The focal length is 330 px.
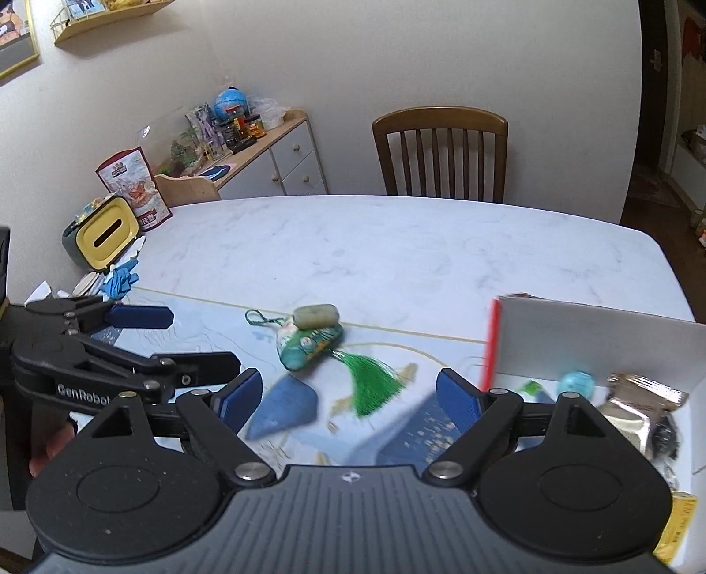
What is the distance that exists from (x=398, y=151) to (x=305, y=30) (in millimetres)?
576

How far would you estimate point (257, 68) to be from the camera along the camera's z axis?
1036mm

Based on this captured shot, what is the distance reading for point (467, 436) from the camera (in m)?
0.068

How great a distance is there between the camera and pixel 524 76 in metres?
0.787

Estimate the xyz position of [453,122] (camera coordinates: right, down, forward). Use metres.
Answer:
(0.326, -0.546, 0.910)

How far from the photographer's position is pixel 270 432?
31.4 centimetres

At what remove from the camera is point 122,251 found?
691 millimetres

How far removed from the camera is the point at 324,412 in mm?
321

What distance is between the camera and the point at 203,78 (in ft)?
3.261

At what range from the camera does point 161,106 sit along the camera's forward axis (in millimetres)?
856

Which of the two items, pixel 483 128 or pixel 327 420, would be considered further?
pixel 483 128

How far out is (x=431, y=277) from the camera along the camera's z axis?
427 mm

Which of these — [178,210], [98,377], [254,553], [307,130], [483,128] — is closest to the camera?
[254,553]

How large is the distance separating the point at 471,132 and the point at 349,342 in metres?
0.904

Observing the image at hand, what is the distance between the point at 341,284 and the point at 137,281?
455mm

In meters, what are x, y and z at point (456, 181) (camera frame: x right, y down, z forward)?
(0.375, -0.402, 1.084)

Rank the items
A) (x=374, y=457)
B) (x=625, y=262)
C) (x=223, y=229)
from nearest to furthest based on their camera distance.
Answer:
(x=374, y=457) < (x=625, y=262) < (x=223, y=229)

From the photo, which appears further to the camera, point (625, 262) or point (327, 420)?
point (625, 262)

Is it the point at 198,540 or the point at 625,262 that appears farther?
the point at 625,262

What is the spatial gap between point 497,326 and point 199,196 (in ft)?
2.683

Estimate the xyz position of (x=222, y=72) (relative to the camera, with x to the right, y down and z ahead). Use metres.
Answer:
(-0.532, -0.926, 1.072)

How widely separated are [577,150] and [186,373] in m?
1.280

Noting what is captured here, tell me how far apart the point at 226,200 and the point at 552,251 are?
71.2 centimetres
